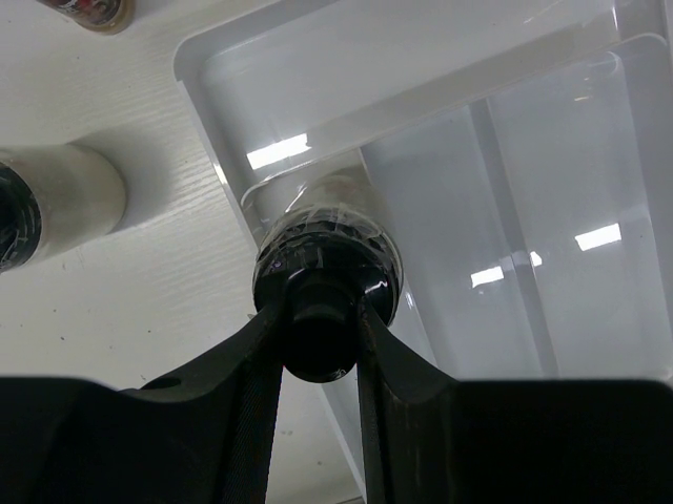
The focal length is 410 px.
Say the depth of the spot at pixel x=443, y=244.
29.4 centimetres.

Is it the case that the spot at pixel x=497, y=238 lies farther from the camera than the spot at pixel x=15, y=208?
Yes.

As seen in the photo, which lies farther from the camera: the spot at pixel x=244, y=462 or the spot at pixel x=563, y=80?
The spot at pixel x=563, y=80.

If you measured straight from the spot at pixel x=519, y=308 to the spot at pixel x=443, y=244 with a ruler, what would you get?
7.9 centimetres.

